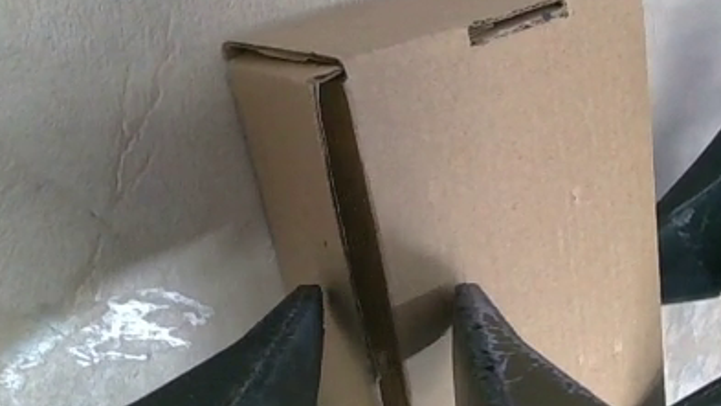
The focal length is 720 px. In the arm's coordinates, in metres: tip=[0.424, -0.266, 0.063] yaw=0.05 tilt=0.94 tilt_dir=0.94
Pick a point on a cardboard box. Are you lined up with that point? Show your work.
Cardboard box: at (448, 133)
Spot straight below the gripper: (388, 300)
Gap right in the picture ≈ 0.008 m
Gap up in the picture ≈ 0.035 m
Picture right, in the arm's axes = (cos(yaw), sin(yaw)) = (cos(0.05), sin(0.05)) = (0.999, 0.050)
Picture up, in the arm's axes = (-sin(yaw), cos(yaw)) = (-0.050, 0.999)
Move = gap right × picture right + gap up × picture up = 0.008 × (0.999, 0.050) + 0.035 × (-0.050, 0.999) = (0.006, 0.035) m
New position = tip + move = (0.424, -0.266) + (0.006, 0.035) = (0.430, -0.231) m
Distance to move = √(0.006² + 0.035²) = 0.036 m
Lined up (within 0.02 m)? 0.036 ≥ 0.02, so no
